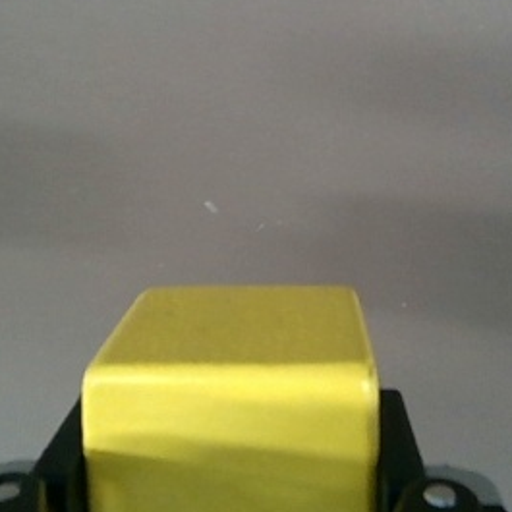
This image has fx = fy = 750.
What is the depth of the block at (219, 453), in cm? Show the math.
True size ≈ 5.0 cm
Endpoints: (85, 453), (375, 453)
Size in the image = 375 − 85 = 290 px
Distance = focal length × true size ÷ size in the image = 750 × 5.0 ÷ 290 = 12.9 cm
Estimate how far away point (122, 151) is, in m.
0.325
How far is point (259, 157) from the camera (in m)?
0.324
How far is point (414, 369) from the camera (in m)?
0.355
